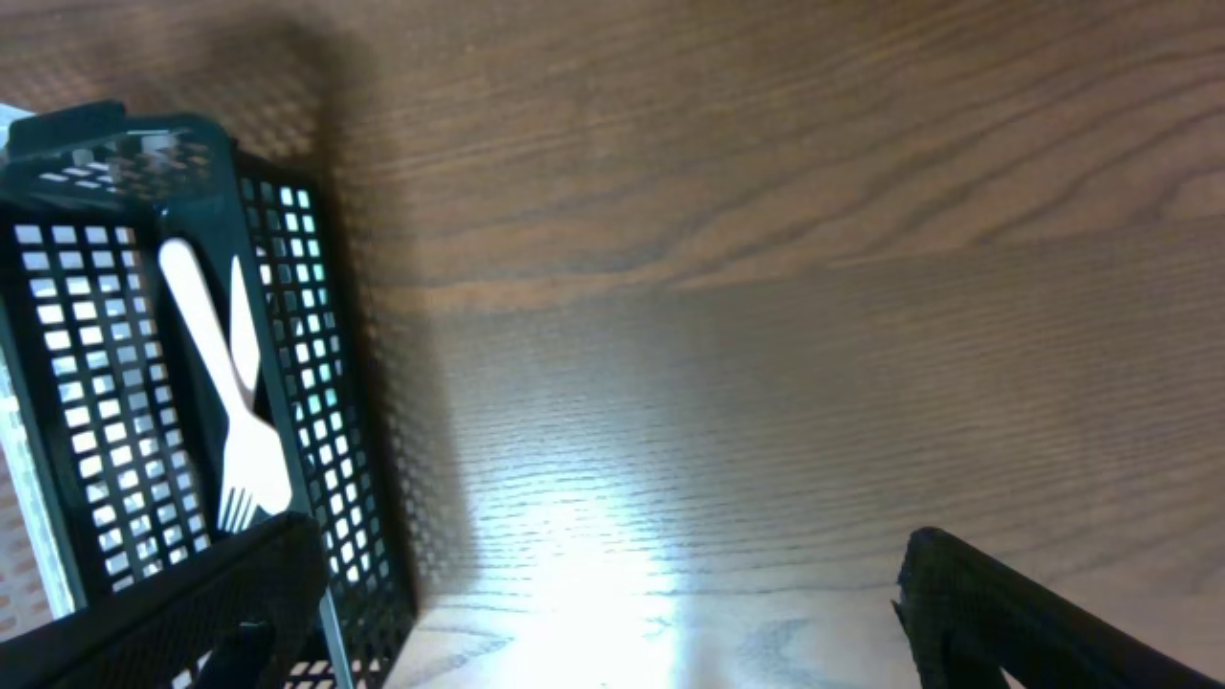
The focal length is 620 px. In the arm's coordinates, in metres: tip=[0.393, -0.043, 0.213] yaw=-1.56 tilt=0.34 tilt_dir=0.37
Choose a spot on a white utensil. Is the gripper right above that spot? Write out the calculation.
White utensil: pixel (253, 475)
Going straight down, the gripper lands at: (664, 362)
Error right in the image ≈ -0.222 m
Error up in the image ≈ -0.065 m
Image right, in the arm's axes = (cos(yaw), sin(yaw)) = (cos(-1.56), sin(-1.56)) = (0.011, -1.000)
Image up, in the arm's axes = (-sin(yaw), cos(yaw)) = (1.000, 0.011)
Move = error right × image right + error up × image up = -0.222 × (0.011, -1.000) + (-0.065) × (1.000, 0.011) = (-0.067, 0.221) m
Goal = tip + move = (0.393, -0.043) + (-0.067, 0.221) = (0.326, 0.178) m
Length of the move = √((-0.067)² + 0.221²) = 0.231 m
Lined up (within 0.02 m)? 0.231 ≥ 0.02, so no
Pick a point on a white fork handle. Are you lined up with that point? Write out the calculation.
White fork handle: pixel (177, 257)
Going straight down, the gripper lands at: (664, 362)
Error right in the image ≈ -0.262 m
Error up in the image ≈ 0.054 m
Image right, in the arm's axes = (cos(yaw), sin(yaw)) = (cos(-1.56), sin(-1.56)) = (0.011, -1.000)
Image up, in the arm's axes = (-sin(yaw), cos(yaw)) = (1.000, 0.011)
Move = error right × image right + error up × image up = -0.262 × (0.011, -1.000) + 0.054 × (1.000, 0.011) = (0.051, 0.263) m
Goal = tip + move = (0.393, -0.043) + (0.051, 0.263) = (0.444, 0.220) m
Length of the move = √(0.051² + 0.263²) = 0.268 m
Lined up (within 0.02 m)? 0.268 ≥ 0.02, so no
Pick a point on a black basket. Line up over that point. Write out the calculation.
Black basket: pixel (121, 182)
Going straight down, the gripper lands at: (664, 362)
Error right in the image ≈ -0.255 m
Error up in the image ≈ 0.088 m
Image right, in the arm's axes = (cos(yaw), sin(yaw)) = (cos(-1.56), sin(-1.56)) = (0.011, -1.000)
Image up, in the arm's axes = (-sin(yaw), cos(yaw)) = (1.000, 0.011)
Move = error right × image right + error up × image up = -0.255 × (0.011, -1.000) + 0.088 × (1.000, 0.011) = (0.085, 0.256) m
Goal = tip + move = (0.393, -0.043) + (0.085, 0.256) = (0.478, 0.213) m
Length of the move = √(0.085² + 0.256²) = 0.270 m
Lined up already (within 0.02 m)? 0.270 ≥ 0.02, so no
